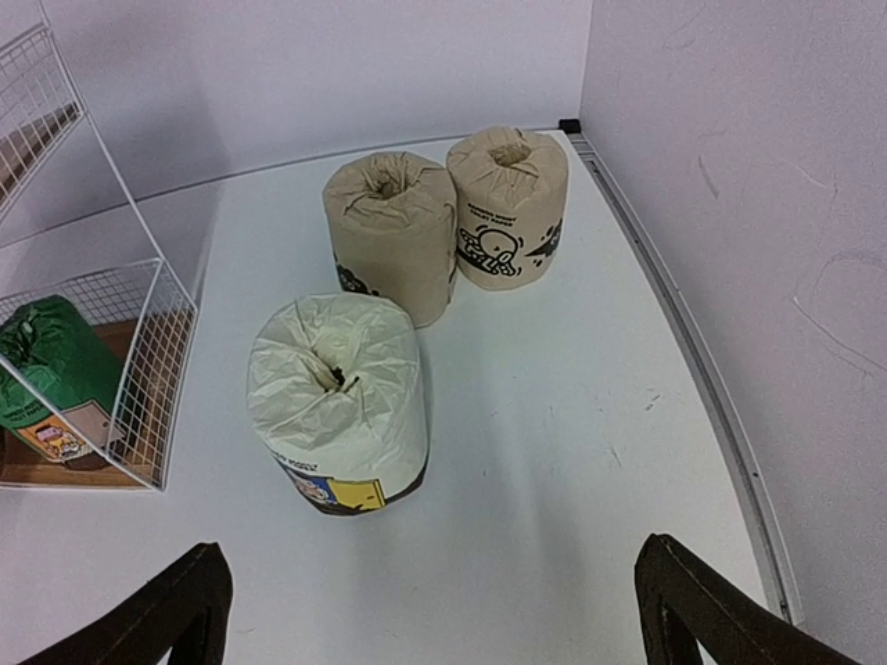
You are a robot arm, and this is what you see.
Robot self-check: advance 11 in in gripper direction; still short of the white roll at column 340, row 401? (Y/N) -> N
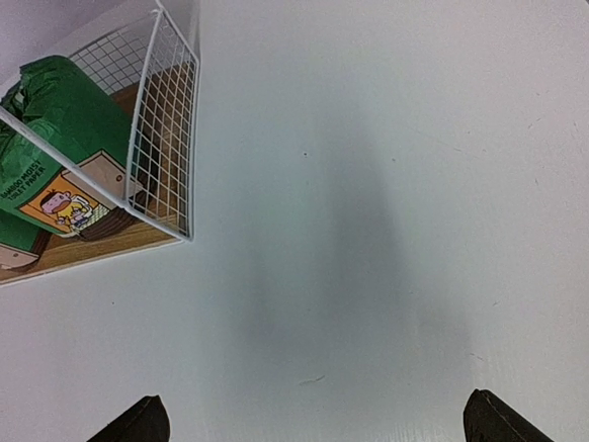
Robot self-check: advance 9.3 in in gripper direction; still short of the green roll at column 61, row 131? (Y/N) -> N
